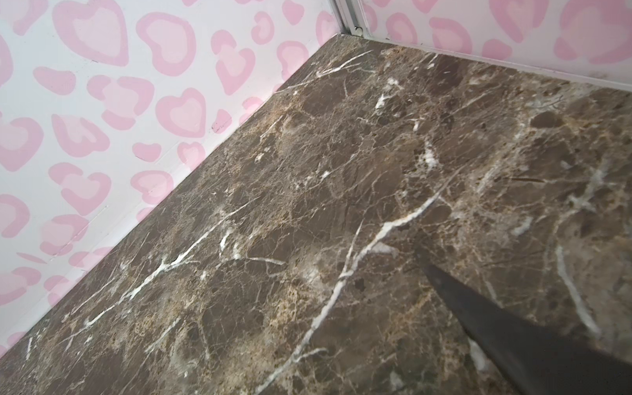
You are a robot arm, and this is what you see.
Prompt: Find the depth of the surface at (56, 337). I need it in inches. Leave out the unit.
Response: 13.5

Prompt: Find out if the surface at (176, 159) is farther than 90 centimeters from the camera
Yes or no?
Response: no

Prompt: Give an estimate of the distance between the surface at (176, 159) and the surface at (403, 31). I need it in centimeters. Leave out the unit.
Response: 40.5

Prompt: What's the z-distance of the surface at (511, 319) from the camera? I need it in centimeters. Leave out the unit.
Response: 7.0

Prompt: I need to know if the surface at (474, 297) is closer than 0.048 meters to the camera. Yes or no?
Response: no

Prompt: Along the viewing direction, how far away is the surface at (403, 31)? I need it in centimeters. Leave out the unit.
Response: 37.8

